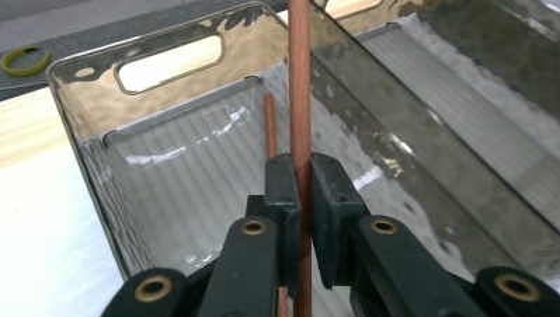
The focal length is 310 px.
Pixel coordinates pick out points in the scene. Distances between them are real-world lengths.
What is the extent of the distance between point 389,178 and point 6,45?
65.68 inches

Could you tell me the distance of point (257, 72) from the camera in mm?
290

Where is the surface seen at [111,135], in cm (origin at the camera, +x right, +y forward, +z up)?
(-13.8, 24.6, 1.9)

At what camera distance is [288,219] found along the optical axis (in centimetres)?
7.6

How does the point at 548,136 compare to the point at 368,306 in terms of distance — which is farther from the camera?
the point at 548,136

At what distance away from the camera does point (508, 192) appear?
165 millimetres

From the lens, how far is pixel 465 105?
299 mm

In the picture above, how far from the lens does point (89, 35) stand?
1.32 meters

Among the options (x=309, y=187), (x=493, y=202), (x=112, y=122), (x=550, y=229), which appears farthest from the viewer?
(x=112, y=122)

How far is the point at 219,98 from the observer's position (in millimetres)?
275

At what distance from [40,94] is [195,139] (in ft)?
0.49

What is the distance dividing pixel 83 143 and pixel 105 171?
3.1 cm

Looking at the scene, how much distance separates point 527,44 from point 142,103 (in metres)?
0.33

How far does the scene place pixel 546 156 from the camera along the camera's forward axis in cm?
27.5

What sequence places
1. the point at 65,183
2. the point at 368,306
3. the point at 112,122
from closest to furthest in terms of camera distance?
1. the point at 368,306
2. the point at 65,183
3. the point at 112,122

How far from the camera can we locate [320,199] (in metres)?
0.09

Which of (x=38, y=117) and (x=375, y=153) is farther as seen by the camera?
(x=38, y=117)

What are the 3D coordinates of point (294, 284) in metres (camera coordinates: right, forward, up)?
(0.004, 0.079, -0.032)

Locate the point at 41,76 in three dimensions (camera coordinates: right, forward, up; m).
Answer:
(-0.941, 1.174, 0.324)

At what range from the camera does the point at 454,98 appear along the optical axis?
0.995ft

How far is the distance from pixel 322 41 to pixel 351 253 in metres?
0.21

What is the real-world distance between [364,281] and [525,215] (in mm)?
143
